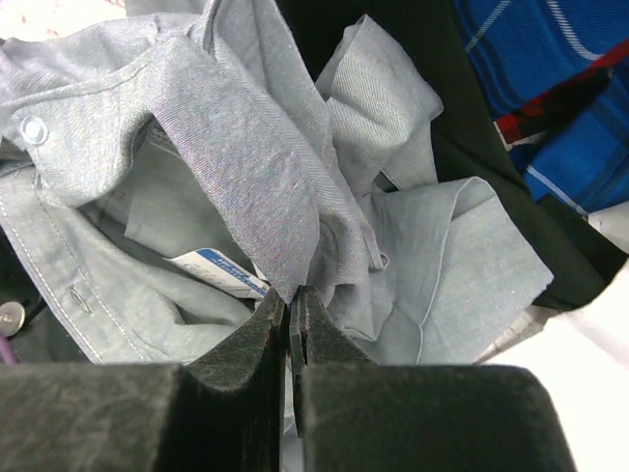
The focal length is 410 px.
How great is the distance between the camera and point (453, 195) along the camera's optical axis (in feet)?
0.781

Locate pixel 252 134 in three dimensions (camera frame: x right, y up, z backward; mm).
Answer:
(-19, 31, -125)

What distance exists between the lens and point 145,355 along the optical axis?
0.690 ft

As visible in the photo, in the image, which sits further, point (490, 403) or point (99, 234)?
point (99, 234)

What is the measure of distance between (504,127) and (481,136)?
8.3cm

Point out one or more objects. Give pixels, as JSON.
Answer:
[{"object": "label", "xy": [222, 270]}]

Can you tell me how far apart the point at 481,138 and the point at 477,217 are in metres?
0.046

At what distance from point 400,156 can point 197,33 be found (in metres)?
0.154

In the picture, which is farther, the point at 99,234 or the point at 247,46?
the point at 99,234

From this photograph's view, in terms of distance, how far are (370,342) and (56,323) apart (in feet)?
0.857

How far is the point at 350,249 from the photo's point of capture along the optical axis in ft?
0.501

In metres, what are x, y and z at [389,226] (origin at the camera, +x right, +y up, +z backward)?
(0.049, 0.006, -0.269)

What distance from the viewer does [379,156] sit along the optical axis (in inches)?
7.60

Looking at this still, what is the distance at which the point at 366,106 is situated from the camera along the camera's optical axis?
18.4 cm

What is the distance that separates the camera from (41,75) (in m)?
0.165

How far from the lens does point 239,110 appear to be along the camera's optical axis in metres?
0.124

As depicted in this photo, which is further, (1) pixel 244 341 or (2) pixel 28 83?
(2) pixel 28 83

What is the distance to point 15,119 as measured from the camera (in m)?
0.160
